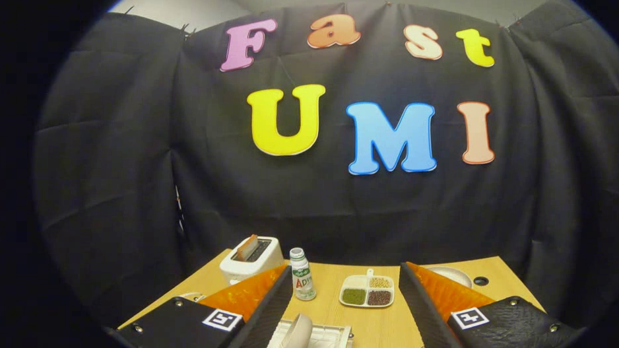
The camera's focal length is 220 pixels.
### Tell me the distance from the viewpoint to the toaster at pixel <249, 259>.
approximately 51.1 cm

### From where this photo was taken, how far away is the point at <364, 136>?
approximately 73.1 cm

### I'd like the distance from the camera to the point at <253, 57>.
approximately 75.0 cm

### In this image, is the point at <489, 161> over 30 cm away from the camera?
yes

### Distance, the point at <364, 136> to the toaster at pixel <249, 259>?
approximately 58.1 cm

### Distance from camera to the point at <208, 156>: does it exceed 160 cm?
no

### the point at <247, 184> or the point at <354, 291> nearer to camera
the point at <354, 291>

### How far away from the viewer does the point at <312, 234> sit?
approximately 81.3 cm

